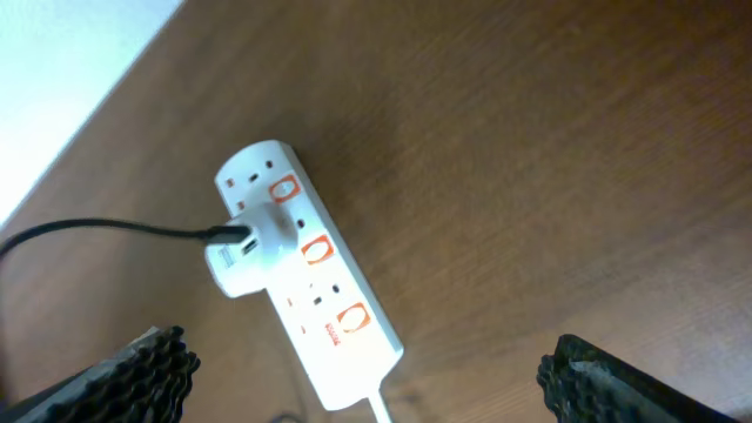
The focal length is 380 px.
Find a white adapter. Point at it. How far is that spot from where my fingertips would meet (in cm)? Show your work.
Where the fingertips would meet: at (371, 350), depth ≈ 9.5 cm
White adapter: at (294, 260), depth ≈ 27.6 cm
Forward = object depth - fingertip depth = 27.6 - 9.5 = 18.1 cm
Right of the fingertips ≈ -5.6 cm
Down from the fingertips ≈ 0.1 cm
Total distance = sqrt(forward^2 + right^2 + down^2) = sqrt(18.1^2 + (-5.6)^2 + 0.1^2) = 18.9 cm
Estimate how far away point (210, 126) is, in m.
0.358
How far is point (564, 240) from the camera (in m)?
0.234
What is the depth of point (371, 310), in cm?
26.1
